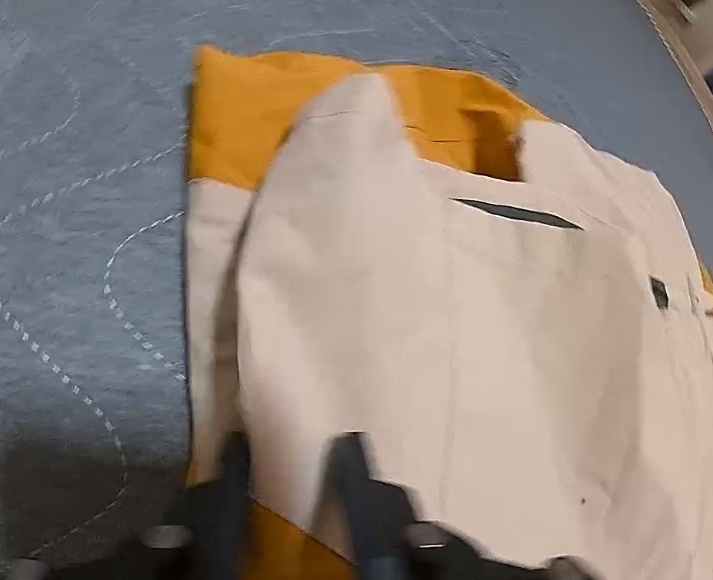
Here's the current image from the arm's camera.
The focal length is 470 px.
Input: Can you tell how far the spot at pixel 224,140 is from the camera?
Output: ~18.6 cm
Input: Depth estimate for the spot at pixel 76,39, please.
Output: ~19.2 cm
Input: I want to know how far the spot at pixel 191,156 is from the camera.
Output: ~18.7 cm
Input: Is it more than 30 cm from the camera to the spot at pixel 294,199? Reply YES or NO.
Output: NO
